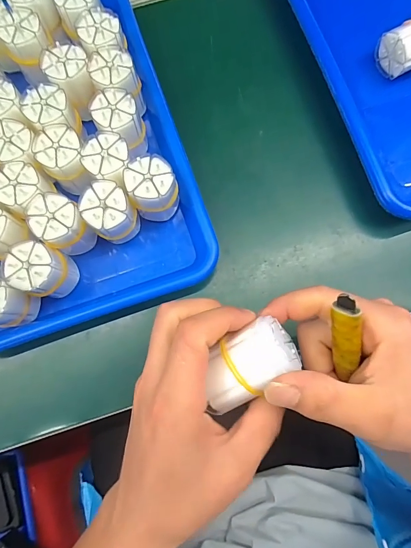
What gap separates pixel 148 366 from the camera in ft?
0.662

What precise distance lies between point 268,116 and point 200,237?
15.3cm

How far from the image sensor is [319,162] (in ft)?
1.117

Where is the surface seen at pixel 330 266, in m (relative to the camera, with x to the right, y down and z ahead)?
(0.116, -0.007, 0.319)

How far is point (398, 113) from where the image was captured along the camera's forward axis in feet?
1.223

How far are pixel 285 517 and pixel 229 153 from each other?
1.240ft

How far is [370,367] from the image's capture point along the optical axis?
191 mm

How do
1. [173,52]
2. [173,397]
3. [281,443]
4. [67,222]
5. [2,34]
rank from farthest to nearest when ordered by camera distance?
1. [281,443]
2. [173,52]
3. [2,34]
4. [67,222]
5. [173,397]

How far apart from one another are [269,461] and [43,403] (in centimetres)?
24.6

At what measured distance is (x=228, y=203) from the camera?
327 mm

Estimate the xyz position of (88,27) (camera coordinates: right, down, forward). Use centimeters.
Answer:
(-10.1, -21.2, 29.7)

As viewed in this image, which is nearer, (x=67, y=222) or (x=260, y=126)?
(x=67, y=222)

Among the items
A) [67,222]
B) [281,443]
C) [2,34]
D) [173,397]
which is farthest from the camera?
[281,443]

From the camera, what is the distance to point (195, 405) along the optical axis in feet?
0.592

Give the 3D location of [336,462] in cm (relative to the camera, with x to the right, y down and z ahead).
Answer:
(15.3, 22.0, 40.2)

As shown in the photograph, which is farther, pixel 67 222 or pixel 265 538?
pixel 265 538

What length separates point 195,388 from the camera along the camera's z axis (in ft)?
0.592

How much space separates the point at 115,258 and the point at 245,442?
0.197 meters

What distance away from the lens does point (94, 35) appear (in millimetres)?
296

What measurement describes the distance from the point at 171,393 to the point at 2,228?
19.1 centimetres

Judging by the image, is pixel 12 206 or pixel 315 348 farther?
pixel 12 206

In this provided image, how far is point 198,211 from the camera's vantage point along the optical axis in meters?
0.302

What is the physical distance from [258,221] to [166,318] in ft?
0.531
